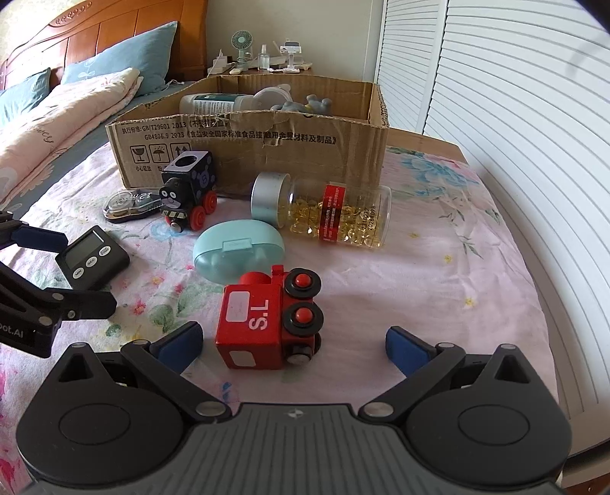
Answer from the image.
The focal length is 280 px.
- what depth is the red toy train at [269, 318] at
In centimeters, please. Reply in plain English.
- The depth of the red toy train at [269, 318] is 12.9 cm.
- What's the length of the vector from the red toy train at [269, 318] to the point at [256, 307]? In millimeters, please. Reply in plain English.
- The red toy train at [269, 318] and the point at [256, 307] sit about 9 mm from each other.
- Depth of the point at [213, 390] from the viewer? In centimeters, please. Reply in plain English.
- In camera coordinates, the point at [213, 390] has a depth of 12.9 cm.
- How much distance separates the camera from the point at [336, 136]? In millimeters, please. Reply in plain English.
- The camera is separated from the point at [336, 136] by 185 mm.
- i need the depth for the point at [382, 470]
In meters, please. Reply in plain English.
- Seen from the camera, the point at [382, 470] lies at a depth of 0.038 m.
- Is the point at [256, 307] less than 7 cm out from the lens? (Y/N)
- N.
